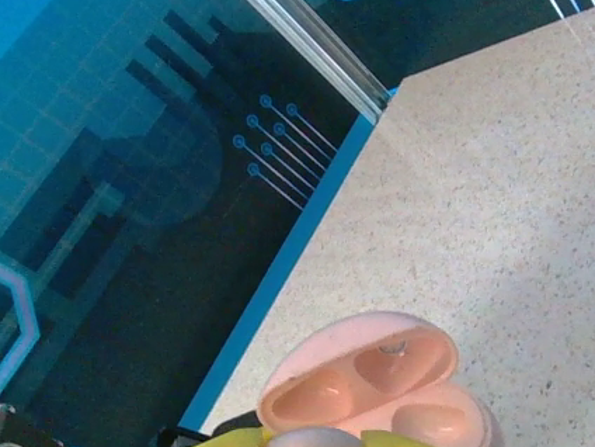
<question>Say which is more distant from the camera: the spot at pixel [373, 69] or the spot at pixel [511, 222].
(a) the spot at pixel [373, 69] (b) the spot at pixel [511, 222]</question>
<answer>(a) the spot at pixel [373, 69]</answer>
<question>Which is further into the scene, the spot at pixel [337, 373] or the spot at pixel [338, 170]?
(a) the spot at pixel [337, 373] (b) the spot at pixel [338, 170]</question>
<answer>(b) the spot at pixel [338, 170]</answer>
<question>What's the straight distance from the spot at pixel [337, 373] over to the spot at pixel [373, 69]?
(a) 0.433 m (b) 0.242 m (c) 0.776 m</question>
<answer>(c) 0.776 m</answer>
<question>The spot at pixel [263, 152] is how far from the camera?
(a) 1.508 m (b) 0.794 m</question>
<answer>(b) 0.794 m</answer>
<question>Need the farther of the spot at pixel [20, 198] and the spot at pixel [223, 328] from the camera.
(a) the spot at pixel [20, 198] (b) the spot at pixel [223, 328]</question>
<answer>(b) the spot at pixel [223, 328]</answer>
